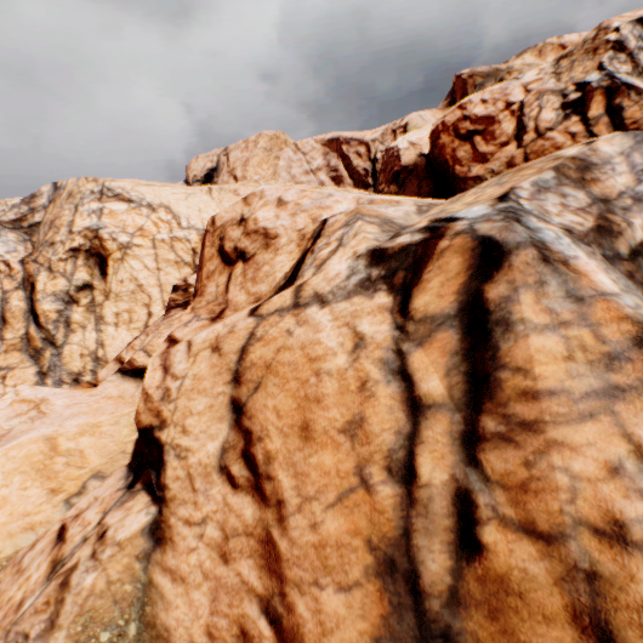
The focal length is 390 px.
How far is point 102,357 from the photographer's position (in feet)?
63.1

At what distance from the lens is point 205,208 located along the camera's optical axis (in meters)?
23.7

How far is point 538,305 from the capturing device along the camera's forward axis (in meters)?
3.89

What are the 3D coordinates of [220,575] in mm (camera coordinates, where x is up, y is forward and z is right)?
(-3488, 5181, -1392)

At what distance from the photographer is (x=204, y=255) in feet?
31.8

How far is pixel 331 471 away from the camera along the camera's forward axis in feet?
15.2

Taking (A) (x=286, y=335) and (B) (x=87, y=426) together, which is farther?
(B) (x=87, y=426)

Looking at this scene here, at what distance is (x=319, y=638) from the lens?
4235 mm

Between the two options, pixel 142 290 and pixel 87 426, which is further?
pixel 142 290

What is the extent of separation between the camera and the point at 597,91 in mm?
35937

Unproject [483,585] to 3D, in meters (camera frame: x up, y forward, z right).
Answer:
(-2.39, 3.45, 1.46)

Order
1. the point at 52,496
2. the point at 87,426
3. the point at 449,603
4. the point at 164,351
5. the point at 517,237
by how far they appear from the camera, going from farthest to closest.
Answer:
the point at 87,426, the point at 52,496, the point at 164,351, the point at 517,237, the point at 449,603

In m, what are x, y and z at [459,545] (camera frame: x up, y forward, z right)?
(-2.14, 3.64, 1.31)

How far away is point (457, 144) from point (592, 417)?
48012 mm

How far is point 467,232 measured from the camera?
474 cm

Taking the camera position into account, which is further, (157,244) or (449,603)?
(157,244)

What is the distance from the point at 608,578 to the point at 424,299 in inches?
121

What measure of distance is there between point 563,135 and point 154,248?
38930 millimetres

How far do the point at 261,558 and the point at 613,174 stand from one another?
702 centimetres

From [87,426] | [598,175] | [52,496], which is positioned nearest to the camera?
[598,175]

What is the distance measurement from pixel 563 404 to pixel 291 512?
3.33 meters

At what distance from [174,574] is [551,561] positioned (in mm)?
4947

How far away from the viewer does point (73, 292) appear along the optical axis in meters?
19.6
